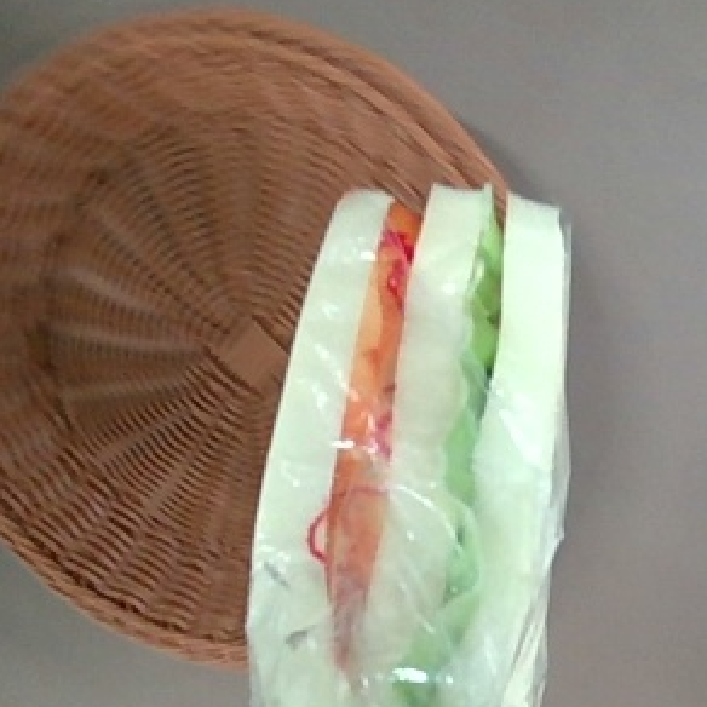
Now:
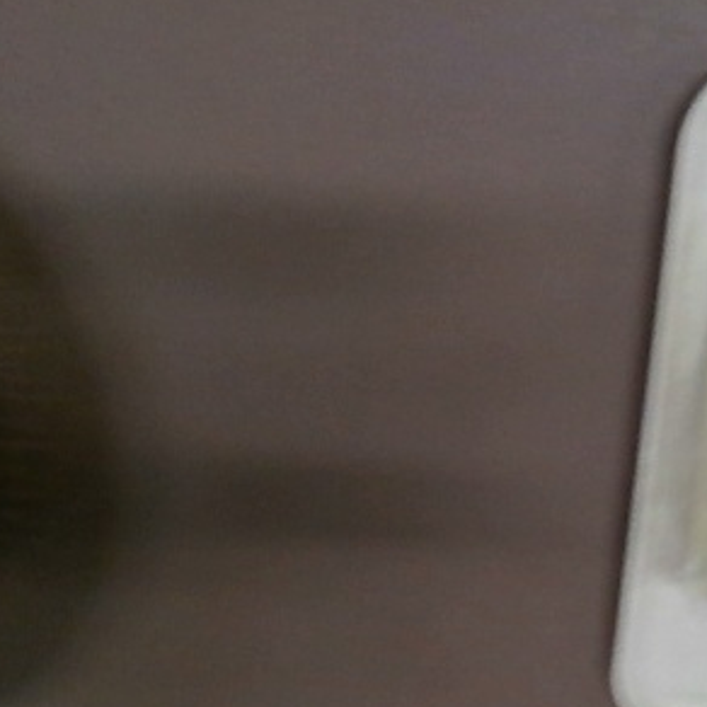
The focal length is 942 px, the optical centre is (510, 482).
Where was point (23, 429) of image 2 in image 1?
hidden
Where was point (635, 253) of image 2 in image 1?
out of view
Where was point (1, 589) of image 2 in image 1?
hidden
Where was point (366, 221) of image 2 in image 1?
out of view
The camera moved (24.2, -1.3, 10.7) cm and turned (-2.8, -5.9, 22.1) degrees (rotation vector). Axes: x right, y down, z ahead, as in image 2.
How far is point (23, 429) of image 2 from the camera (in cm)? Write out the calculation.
In image 1: hidden, so can't triangulate
Depth by eye ~ 36.7 cm
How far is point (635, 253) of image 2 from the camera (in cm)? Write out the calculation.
In image 1: out of view, so can't triangulate
Depth by eye ~ 33.3 cm
